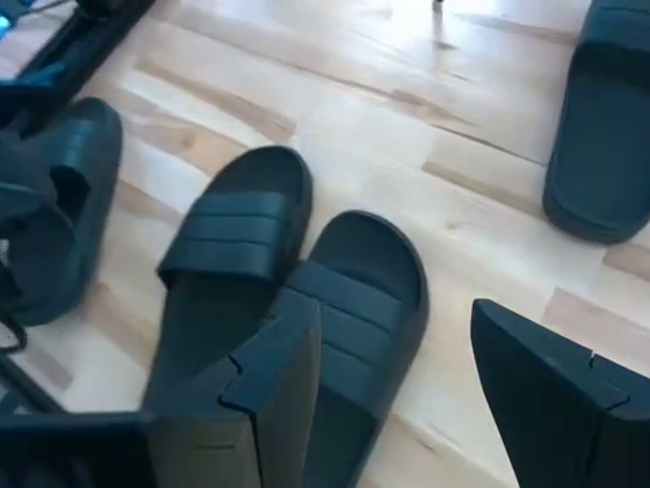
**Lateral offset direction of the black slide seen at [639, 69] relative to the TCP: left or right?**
Right, I think.

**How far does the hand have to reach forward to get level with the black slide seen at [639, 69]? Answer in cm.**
About 24.2 cm along the axis.

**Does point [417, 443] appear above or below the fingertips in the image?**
In the image, point [417, 443] is below the fingertips.

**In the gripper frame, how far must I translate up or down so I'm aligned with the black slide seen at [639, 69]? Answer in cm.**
That's 6.3 cm up, gripper frame.

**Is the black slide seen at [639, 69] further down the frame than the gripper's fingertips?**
No.

